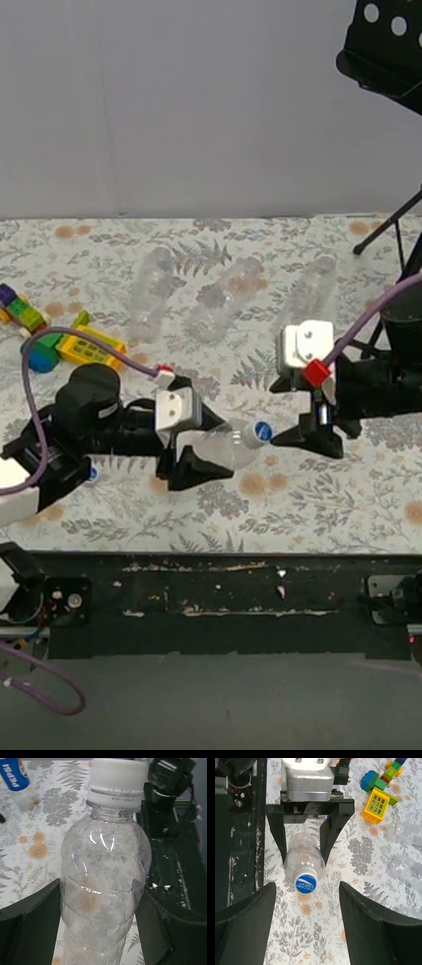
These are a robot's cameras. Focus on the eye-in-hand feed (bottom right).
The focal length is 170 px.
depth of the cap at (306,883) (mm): 198
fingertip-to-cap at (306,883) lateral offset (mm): left by 2
